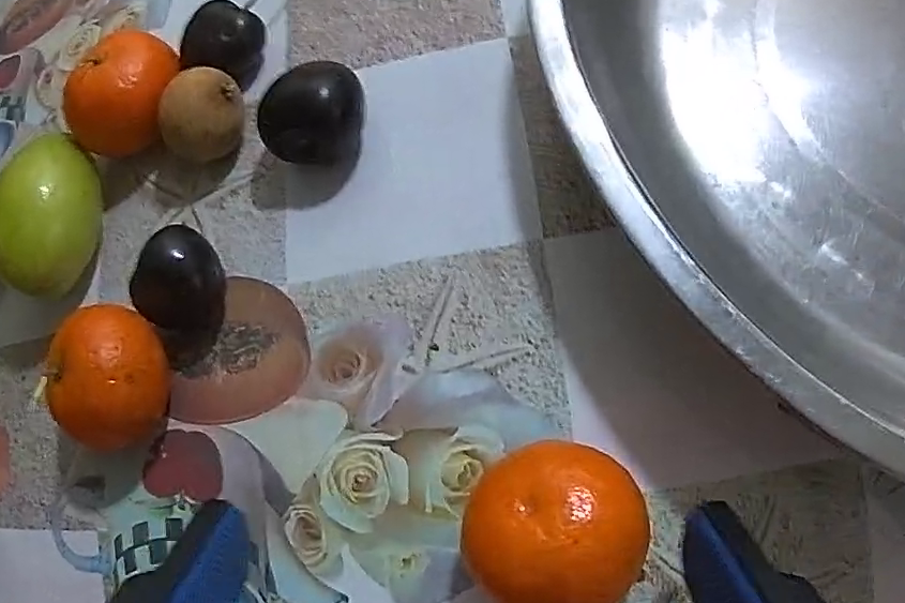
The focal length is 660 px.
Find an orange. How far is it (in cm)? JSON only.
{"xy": [555, 524], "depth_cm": 11.2}
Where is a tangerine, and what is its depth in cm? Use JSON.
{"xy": [108, 374], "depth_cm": 14.1}
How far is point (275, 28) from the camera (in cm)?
18.7
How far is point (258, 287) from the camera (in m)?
0.169
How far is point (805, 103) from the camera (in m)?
0.149
